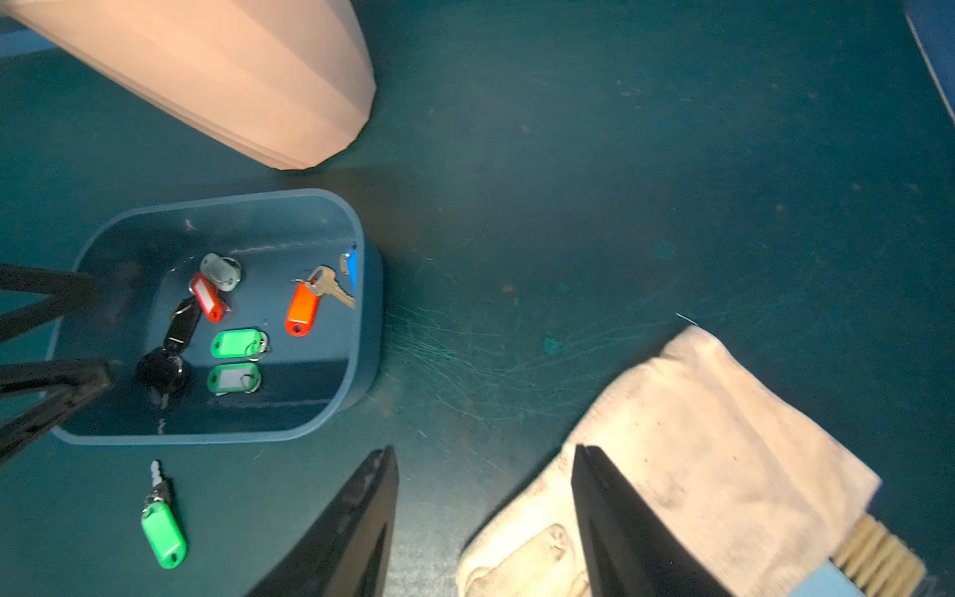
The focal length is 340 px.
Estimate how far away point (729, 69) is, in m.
0.32
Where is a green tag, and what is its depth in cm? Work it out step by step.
Position in the image: (160, 527)
Endpoints: (149, 504), (177, 564)
Apparent size = sqrt((177 - 149)^2 + (564 - 504)^2) = 66 px
Actual size: about 5.0 cm
Distance from the camera = focal length * actual size / apparent size = 340 * 5.0 / 66 = 25.8 cm
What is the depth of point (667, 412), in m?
0.24
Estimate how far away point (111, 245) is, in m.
0.28
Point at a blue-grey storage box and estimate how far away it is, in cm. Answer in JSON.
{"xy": [290, 231], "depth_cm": 30.1}
